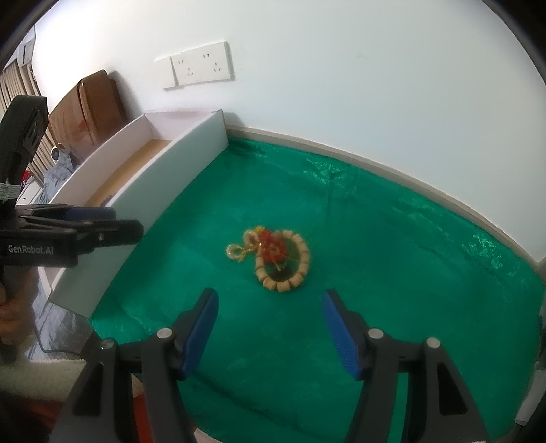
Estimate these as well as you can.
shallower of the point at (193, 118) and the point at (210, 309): the point at (210, 309)
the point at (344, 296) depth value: 10.1 inches
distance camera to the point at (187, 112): 16.2 inches
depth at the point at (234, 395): 7.6 inches
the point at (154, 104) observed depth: 18.6 inches
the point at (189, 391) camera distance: 7.7 inches
